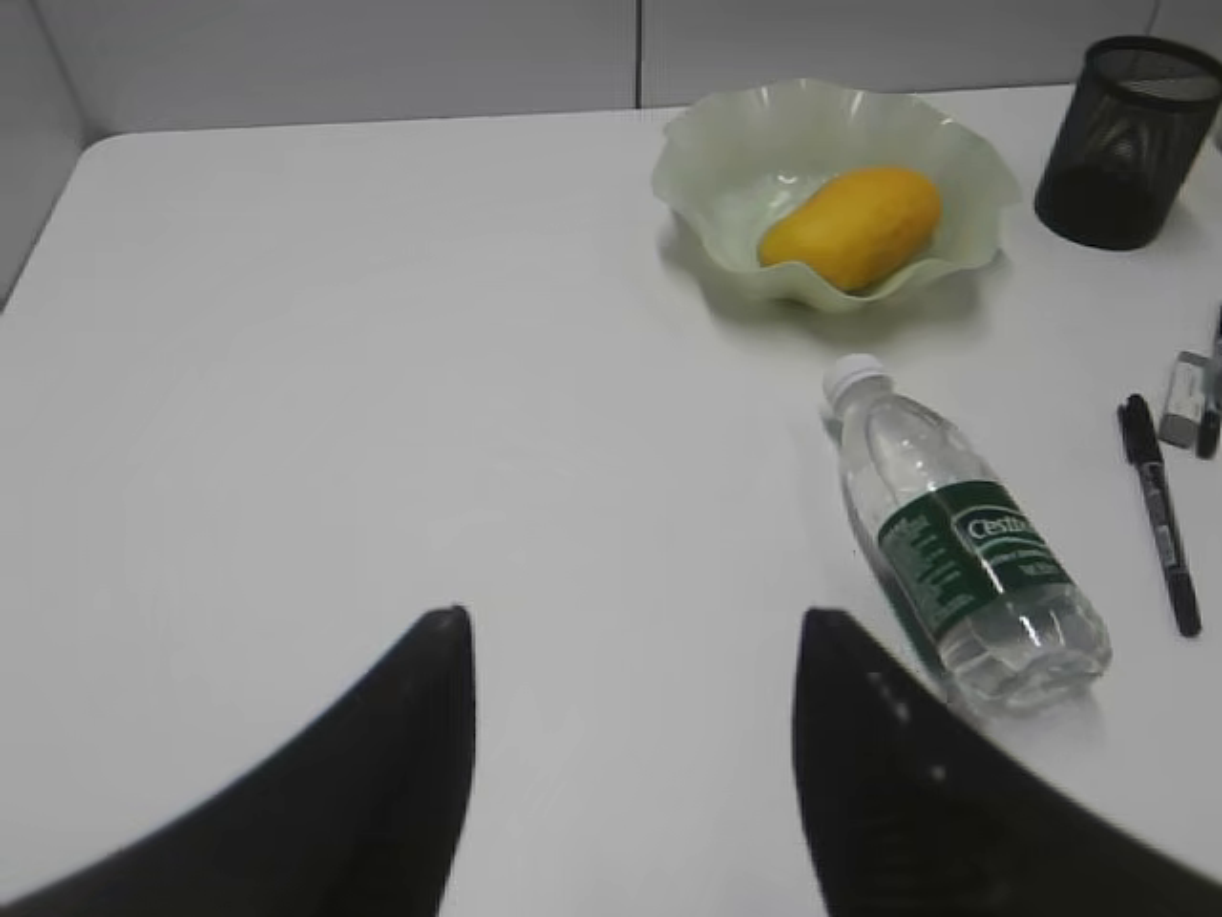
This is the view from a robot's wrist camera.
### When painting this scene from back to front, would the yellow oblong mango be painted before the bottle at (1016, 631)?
yes

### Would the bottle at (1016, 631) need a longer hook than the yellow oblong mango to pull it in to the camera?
no

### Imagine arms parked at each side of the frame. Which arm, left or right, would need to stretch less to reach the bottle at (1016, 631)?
right

